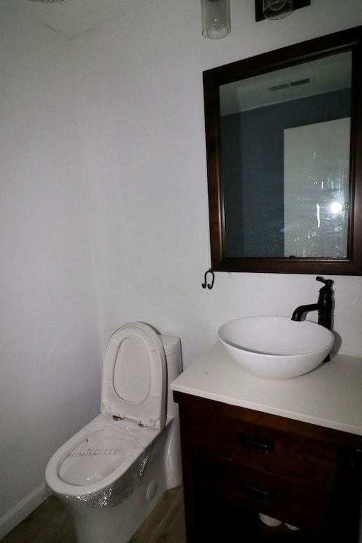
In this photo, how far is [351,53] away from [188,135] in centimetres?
71

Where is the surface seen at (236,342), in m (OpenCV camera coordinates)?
(0.24, 0.30, 1.25)

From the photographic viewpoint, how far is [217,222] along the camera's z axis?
142 cm

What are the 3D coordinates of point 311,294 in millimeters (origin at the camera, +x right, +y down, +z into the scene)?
(572, 102, 1274)

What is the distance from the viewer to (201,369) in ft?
3.92

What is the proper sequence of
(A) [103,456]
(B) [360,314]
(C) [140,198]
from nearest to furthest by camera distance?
(B) [360,314] → (A) [103,456] → (C) [140,198]

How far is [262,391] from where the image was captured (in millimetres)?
1002

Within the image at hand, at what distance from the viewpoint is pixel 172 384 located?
1093 millimetres

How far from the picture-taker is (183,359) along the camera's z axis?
1.66 metres

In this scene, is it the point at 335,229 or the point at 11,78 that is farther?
the point at 11,78

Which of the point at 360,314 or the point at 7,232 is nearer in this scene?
the point at 360,314

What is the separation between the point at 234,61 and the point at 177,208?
2.27 ft

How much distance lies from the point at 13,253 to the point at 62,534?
4.48ft

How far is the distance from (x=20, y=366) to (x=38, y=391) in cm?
19

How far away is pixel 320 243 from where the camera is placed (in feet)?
4.05

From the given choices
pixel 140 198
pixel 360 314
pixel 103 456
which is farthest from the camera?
pixel 140 198

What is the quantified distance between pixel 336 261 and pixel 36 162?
151 cm

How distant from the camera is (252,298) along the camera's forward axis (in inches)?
55.5

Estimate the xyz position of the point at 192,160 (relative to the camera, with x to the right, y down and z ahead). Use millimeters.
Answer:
(60, -542, 1461)

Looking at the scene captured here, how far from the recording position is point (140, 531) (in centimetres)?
139

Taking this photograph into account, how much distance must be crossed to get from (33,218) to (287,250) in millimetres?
1259

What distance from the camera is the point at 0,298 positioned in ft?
4.62

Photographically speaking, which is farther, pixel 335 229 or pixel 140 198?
pixel 140 198
